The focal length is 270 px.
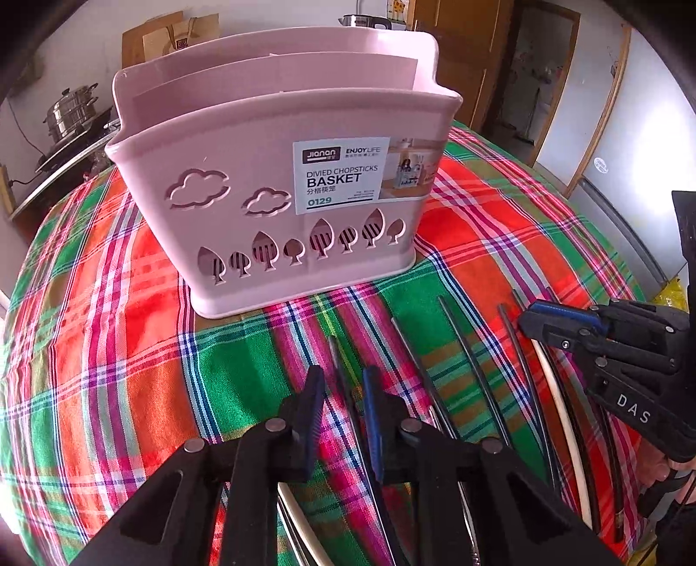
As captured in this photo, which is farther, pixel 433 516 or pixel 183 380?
pixel 183 380

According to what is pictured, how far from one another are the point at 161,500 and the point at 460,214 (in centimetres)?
24.8

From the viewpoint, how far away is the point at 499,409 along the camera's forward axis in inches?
4.71

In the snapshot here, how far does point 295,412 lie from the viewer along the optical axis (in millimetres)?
84

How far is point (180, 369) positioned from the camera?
0.395ft

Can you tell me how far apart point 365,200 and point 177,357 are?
0.416 feet

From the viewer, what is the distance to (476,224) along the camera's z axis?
19.5 centimetres

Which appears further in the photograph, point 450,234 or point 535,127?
point 535,127

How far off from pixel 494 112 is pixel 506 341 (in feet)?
11.107

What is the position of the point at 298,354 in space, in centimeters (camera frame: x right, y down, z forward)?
(-2.4, 2.5, 13.2)

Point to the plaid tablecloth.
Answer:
[108, 327]

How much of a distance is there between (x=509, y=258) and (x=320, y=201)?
6.09 inches

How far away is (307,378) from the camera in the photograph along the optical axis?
10.6 cm

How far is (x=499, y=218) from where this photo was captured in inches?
8.04

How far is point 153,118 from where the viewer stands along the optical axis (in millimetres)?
74

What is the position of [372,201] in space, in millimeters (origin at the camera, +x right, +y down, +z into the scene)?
(13, -48, 117)

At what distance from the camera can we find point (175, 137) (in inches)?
2.41

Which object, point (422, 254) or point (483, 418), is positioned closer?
point (483, 418)
